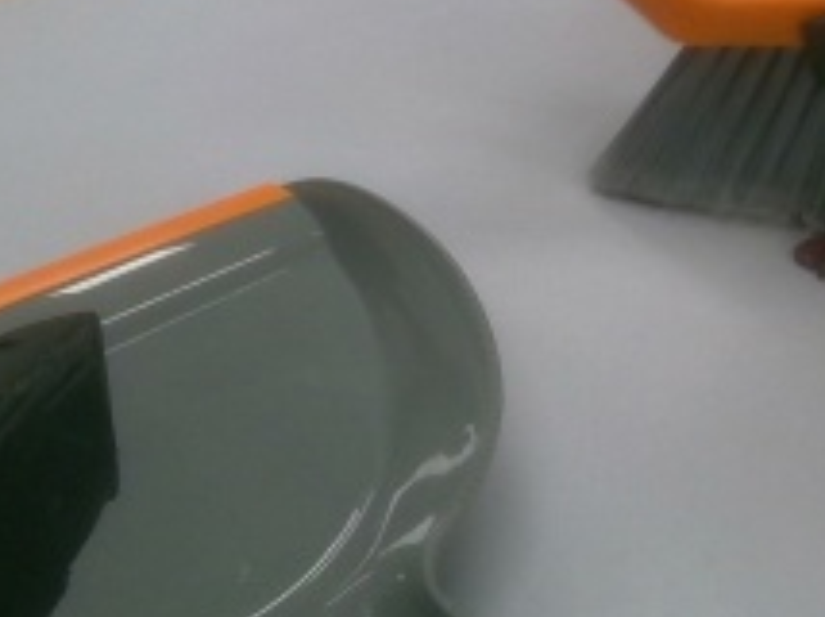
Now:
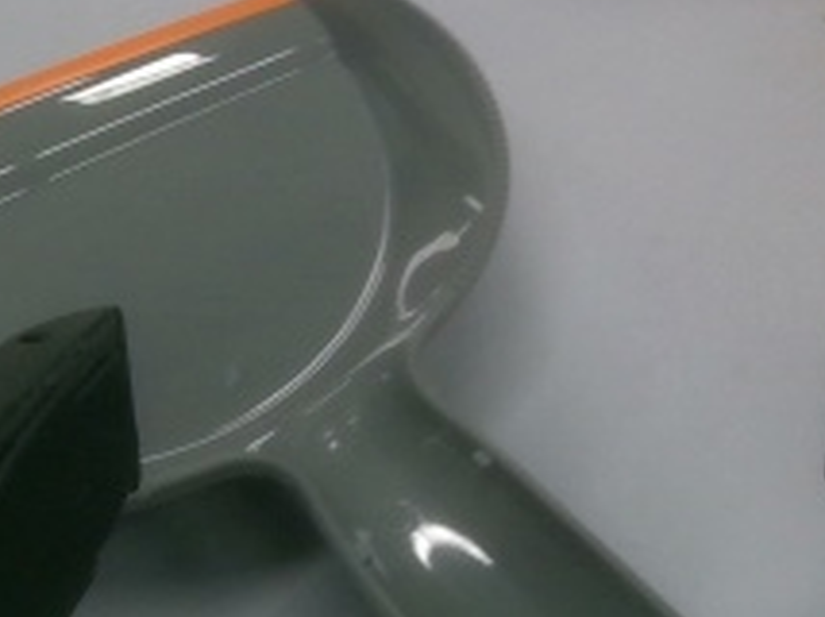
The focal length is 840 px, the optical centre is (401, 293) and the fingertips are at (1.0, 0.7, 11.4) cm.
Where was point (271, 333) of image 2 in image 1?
[279, 528]
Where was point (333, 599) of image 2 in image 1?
out of view
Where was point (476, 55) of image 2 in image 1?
[455, 255]
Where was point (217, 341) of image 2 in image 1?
[228, 534]
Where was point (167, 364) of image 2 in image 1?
[180, 557]
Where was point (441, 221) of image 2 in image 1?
[437, 441]
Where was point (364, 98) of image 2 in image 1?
[358, 294]
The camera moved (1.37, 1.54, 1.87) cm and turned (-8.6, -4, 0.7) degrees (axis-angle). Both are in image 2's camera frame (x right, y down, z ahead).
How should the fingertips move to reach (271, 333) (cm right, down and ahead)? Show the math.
Same point in image 1: (279, 528)
Lens distortion: small
Without the rotation = (279, 528) rotated by (8.6, 4, -0.7) degrees = (343, 396)
Parallax in x = 343 - 271 = 72 px
Pixels from centre = 343 - 401 = -58 px
Depth = (focal length · move right - pixels from centre · move ahead) / parallax = (840 · 1.37 - (-58) · 1.87) / 72 = (1150.8 - (-108.46)) / 72 = 1259.26 / 72 = 17.5 cm
Right of the camera = (x - centre x) · depth / focal length = (271 - 401) · 17.5 / 840 = -2.7 cm
Down from the camera = (y - centre y) · depth / focal length = (333 - 293) · 17.5 / 840 = 0.8 cm
Offset = (right, down, depth) - fingertips = (-2.7, 0.8, 17.5) - (1.0, 0.7, 11.4) = (-3.7, 0.1, 6.1) cm
Between the fingers? no
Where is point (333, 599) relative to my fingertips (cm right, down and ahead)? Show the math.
Same point in image 1: out of view, so can't triangulate
Depth by eye ≈ 14.4 cm
Right of the camera = (x - centre x) · depth / focal length = (333 - 401) · 14.4 / 840 = -1.2 cm
Down from the camera = (y - centre y) · depth / focal length = (599 - 293) · 14.4 / 840 = 5.2 cm
Offset = (right, down, depth) - fingertips = (-1.2, 5.2, 14.4) - (1.0, 0.7, 11.4) = (-2.2, 4.5, 3.0) cm
Between the fingers? no
